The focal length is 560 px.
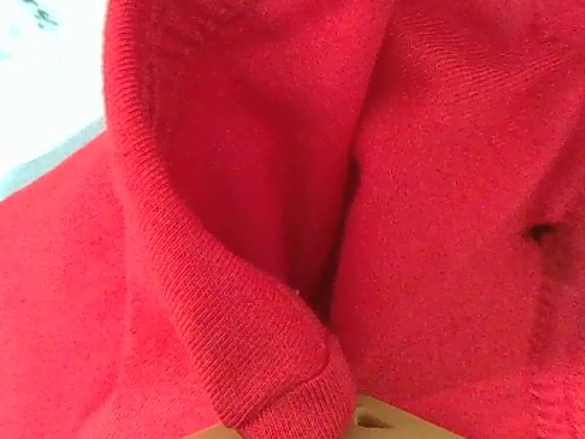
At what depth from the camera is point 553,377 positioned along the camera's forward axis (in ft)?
0.333

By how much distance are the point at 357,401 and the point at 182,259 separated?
0.036 m

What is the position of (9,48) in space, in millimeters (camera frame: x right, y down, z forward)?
(-67, -40, 135)

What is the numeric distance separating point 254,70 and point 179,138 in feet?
0.057

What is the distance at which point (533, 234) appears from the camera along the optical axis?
10.0 centimetres

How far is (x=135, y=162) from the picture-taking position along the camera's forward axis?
0.075 m

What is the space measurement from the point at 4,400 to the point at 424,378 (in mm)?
108

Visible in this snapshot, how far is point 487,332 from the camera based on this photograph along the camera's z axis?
103 mm

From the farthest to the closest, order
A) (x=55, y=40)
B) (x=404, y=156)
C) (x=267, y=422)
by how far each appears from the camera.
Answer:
(x=55, y=40), (x=404, y=156), (x=267, y=422)

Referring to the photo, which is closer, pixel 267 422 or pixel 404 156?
pixel 267 422

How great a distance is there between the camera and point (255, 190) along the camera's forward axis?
99mm

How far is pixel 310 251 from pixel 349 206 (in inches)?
0.44

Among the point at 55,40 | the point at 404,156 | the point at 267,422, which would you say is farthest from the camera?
the point at 55,40

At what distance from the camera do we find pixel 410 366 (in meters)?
0.104

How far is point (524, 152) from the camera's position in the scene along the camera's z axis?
0.312 feet

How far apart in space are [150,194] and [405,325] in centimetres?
5.4

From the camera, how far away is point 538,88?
9.4 centimetres

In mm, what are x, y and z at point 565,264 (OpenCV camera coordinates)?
(49, 8, 98)

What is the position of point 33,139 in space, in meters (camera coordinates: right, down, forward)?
(-0.063, -0.020, 0.139)

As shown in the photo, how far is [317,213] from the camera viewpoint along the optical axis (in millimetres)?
103

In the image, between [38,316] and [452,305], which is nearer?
[452,305]

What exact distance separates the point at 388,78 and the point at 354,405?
0.054 m
